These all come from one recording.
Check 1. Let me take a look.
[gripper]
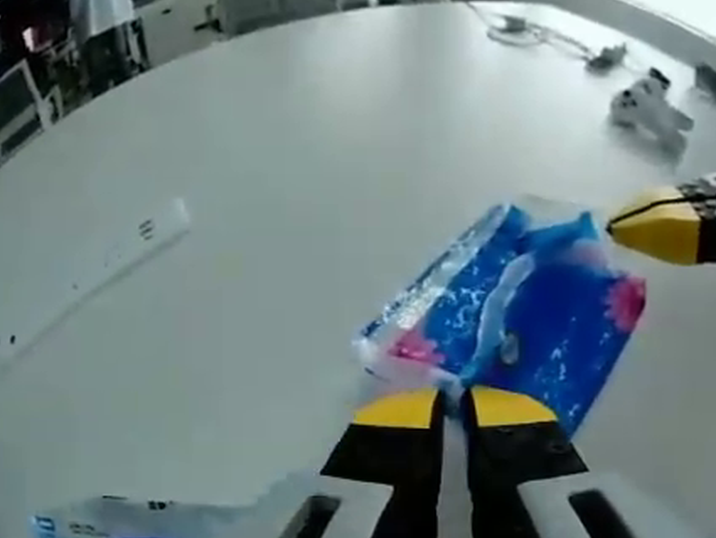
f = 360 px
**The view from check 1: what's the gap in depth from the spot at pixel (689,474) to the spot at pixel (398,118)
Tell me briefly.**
Estimated 25.1 cm.

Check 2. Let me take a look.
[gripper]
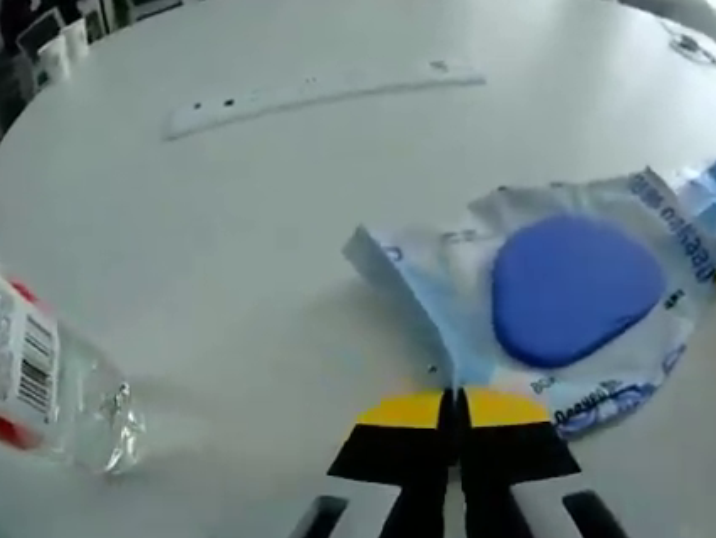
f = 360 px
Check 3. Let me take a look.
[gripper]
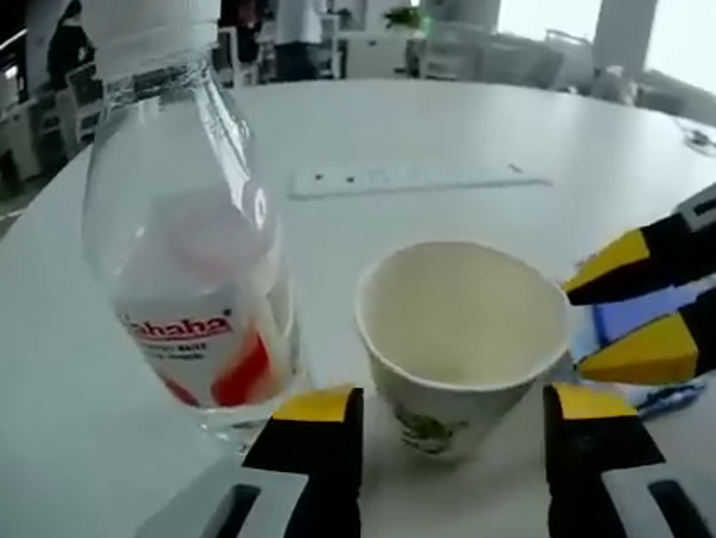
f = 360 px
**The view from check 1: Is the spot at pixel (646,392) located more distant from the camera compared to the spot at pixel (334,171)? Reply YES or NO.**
NO

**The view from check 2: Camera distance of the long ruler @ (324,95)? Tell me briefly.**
Somewhere near 27.2 cm.

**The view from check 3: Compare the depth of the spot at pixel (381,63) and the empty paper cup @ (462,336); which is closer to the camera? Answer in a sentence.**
The empty paper cup @ (462,336) is nearer the lens.

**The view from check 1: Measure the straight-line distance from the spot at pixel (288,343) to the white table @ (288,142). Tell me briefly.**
Roughly 22.4 cm.

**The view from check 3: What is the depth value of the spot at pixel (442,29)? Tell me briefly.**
Roughly 237.8 cm.

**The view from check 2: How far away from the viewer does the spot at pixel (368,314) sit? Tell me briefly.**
16.3 cm from the camera.

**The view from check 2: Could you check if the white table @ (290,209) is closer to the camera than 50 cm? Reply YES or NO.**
YES

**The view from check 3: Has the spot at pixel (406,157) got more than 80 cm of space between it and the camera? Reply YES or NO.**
NO

